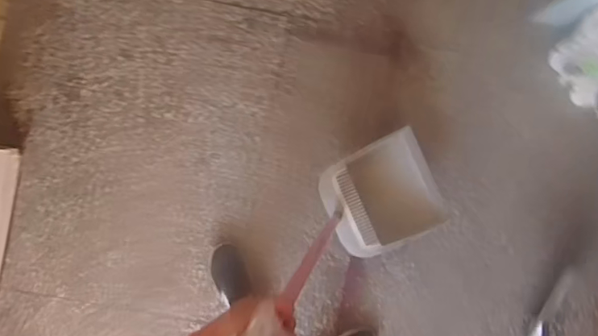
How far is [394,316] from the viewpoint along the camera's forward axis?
1.31 m

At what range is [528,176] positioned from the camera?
1.31m

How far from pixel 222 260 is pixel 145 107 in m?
0.44

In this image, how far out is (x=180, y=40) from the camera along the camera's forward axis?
1297mm

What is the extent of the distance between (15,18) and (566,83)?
142.5cm

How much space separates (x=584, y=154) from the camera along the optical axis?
1276 mm

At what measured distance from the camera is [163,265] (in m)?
1.32

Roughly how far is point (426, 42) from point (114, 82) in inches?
32.49

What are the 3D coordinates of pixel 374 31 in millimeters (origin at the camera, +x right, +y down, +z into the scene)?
(203, -367, 1299)

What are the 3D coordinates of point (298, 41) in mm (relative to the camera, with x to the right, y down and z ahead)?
(0, -338, 1307)

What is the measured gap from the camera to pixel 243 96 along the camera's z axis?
1302 millimetres

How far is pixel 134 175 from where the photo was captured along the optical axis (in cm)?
130.7

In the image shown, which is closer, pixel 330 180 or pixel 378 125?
pixel 330 180

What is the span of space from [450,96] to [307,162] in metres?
0.42

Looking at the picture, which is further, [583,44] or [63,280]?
[63,280]

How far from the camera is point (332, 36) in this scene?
1.30 meters

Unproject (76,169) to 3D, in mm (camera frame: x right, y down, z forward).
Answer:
(-569, 3, 1308)

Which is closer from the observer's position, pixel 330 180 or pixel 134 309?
pixel 330 180

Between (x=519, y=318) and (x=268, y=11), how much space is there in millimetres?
1067

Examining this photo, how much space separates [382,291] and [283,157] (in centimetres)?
44.5

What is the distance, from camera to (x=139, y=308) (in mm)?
1341
